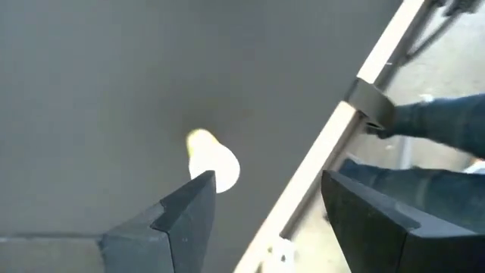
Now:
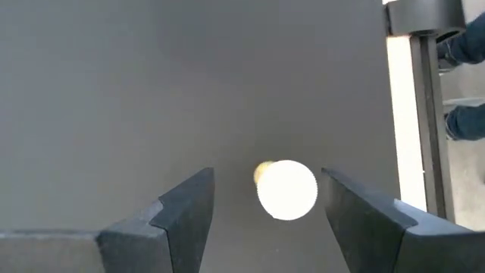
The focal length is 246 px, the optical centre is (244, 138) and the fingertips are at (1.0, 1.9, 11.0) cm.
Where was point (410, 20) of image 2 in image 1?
[363, 99]
